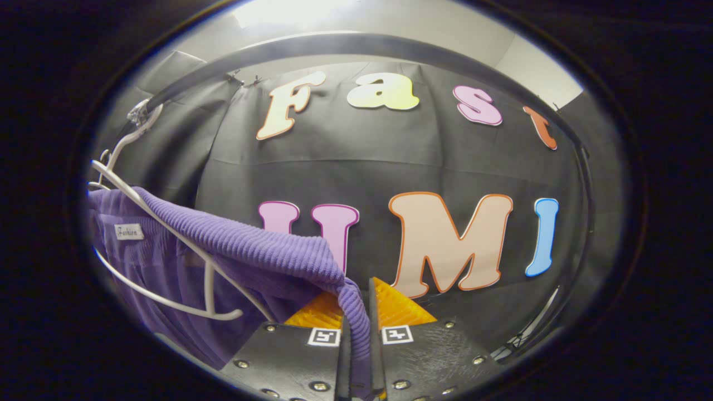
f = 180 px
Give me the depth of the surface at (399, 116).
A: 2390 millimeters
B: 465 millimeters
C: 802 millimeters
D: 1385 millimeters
B

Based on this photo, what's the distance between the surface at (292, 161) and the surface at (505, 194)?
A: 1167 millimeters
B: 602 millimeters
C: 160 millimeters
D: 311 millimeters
B

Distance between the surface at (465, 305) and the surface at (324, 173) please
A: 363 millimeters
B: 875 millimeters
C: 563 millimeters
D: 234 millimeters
C

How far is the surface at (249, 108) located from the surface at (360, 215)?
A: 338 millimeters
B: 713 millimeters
B

